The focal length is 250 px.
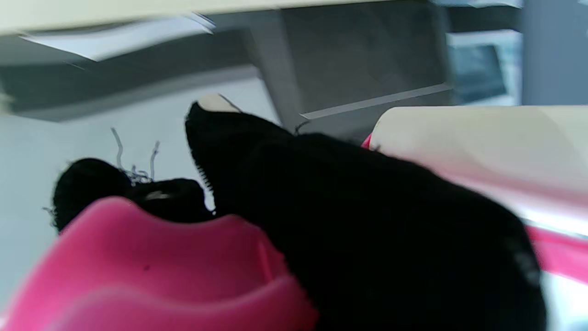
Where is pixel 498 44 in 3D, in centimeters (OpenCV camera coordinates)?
(48.3, -28.3, 56.3)

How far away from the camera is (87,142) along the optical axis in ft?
1.211

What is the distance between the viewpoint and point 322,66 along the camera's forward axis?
43.9cm

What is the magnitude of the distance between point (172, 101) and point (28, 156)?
20.7 centimetres

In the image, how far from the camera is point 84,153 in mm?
368

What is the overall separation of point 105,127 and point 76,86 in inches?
2.77

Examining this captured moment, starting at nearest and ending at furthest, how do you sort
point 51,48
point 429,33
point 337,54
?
point 51,48, point 337,54, point 429,33

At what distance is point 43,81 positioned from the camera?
351mm

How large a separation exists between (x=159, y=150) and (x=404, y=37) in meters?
0.494

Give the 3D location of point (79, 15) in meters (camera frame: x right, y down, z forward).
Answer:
(-0.212, -0.157, 0.252)

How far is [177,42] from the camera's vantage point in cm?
39.2

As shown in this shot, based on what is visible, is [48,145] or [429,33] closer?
[48,145]

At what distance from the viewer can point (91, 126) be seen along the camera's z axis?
0.371 m

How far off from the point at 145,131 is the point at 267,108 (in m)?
0.193

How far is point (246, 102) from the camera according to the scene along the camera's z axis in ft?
1.355

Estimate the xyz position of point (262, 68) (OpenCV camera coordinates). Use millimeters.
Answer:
(-40, -166, 416)

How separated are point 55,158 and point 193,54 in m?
0.252

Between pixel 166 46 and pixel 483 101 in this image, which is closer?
pixel 166 46

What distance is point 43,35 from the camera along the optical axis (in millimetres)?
308

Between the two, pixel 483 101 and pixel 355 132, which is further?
pixel 483 101

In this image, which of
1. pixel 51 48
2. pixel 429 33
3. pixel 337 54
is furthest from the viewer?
pixel 429 33

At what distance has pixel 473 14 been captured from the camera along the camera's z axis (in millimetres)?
551

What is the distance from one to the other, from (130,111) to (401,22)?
512mm
